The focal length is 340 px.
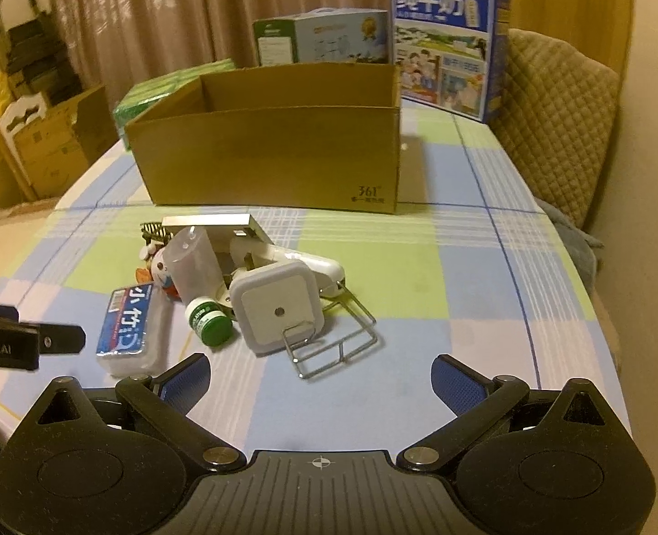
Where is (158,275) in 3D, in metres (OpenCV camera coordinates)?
(-0.157, 0.007, 0.290)

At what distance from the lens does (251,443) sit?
213 mm

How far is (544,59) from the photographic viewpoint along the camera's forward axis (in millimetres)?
544

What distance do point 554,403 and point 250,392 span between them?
22.0cm

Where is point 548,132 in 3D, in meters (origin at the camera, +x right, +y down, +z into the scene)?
(0.524, -0.324, 0.647)

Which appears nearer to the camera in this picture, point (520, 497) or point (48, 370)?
point (520, 497)

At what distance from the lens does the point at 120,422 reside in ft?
0.240

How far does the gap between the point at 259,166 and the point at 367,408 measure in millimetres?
276

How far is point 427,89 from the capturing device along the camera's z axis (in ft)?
2.034

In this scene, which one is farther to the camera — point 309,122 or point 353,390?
point 309,122

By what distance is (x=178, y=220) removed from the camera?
28.2cm

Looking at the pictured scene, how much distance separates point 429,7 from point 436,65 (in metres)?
0.124

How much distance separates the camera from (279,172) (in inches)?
14.58

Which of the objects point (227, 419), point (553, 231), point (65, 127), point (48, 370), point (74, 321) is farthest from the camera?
point (65, 127)

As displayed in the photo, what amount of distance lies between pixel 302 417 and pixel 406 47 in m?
0.687

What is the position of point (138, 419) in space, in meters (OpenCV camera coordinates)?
(-0.046, 0.037, 0.068)

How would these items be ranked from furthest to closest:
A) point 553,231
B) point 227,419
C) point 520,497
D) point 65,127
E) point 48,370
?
point 65,127, point 553,231, point 48,370, point 227,419, point 520,497

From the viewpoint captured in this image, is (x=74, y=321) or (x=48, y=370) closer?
(x=48, y=370)

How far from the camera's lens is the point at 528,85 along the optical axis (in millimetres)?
587

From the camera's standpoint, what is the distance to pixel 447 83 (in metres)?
0.579

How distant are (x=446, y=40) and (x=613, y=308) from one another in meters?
0.790

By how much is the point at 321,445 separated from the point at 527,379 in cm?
16.8

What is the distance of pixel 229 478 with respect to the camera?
0.049 meters
